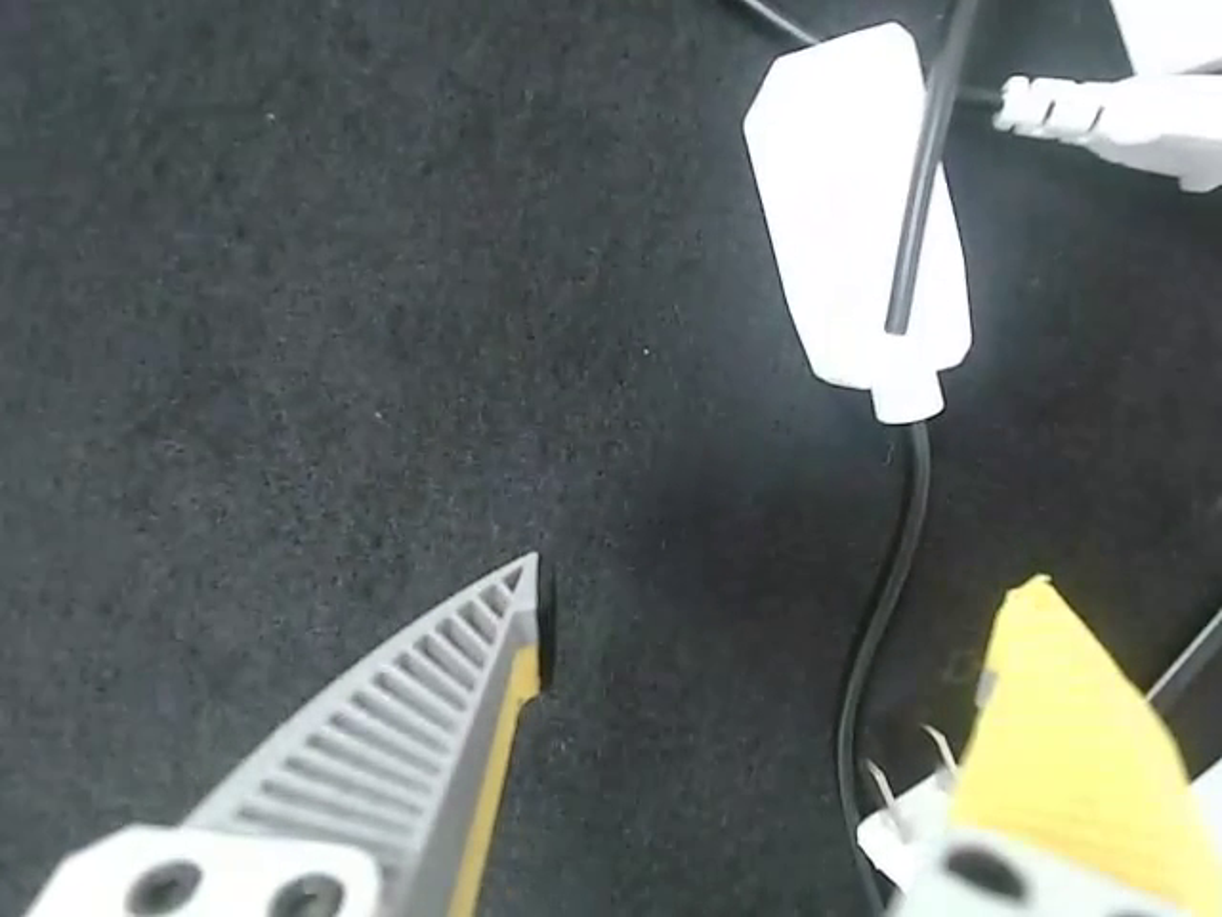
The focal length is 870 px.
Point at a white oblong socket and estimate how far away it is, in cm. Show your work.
Location: (860, 213)
Edges: (819, 44), (905, 422)
Size in the image = √((905 - 819)² + (422 - 44)²) = 388 px
True size ≈ 5.7 cm
Depth = focal length · true size / size in the image = 870 · 5.7 / 388 = 12.8 cm
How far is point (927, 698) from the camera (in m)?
0.157
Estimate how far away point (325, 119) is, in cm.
15.1
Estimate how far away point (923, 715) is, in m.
0.157
